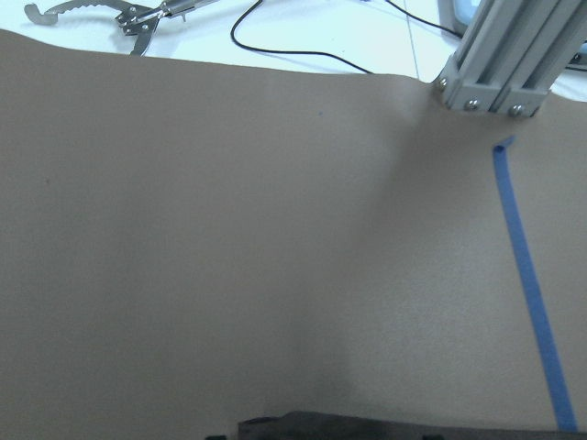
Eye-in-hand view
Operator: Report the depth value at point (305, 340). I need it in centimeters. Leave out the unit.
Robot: 19.8
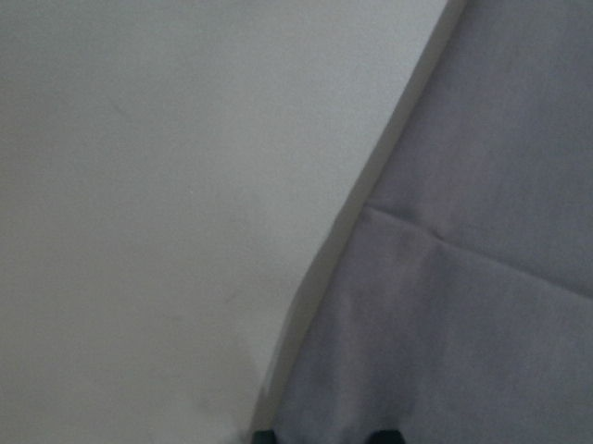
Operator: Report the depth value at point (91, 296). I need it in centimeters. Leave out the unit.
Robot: 15.1
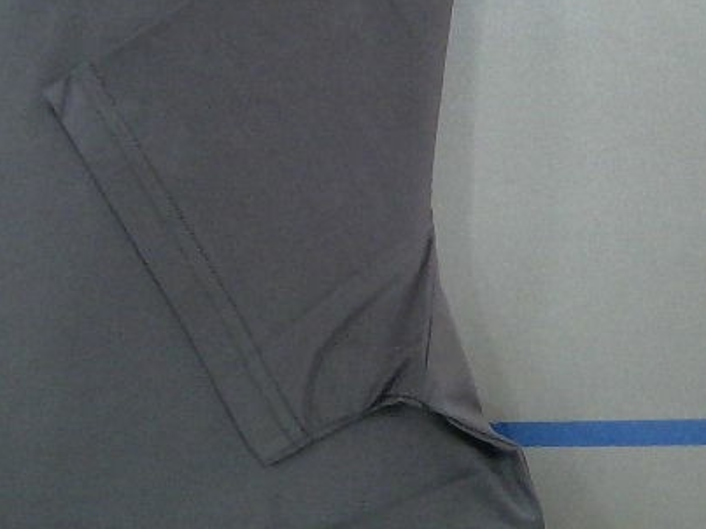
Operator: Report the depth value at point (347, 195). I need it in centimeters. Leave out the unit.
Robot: 31.3
